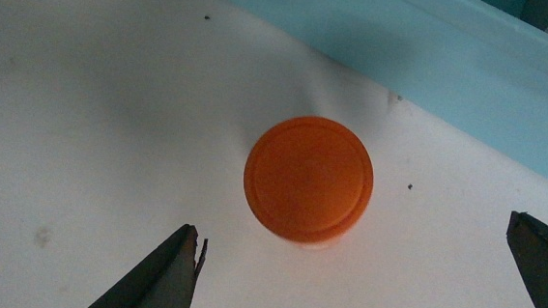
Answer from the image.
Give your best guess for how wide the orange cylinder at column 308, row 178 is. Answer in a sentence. I'd say 1.9 inches.
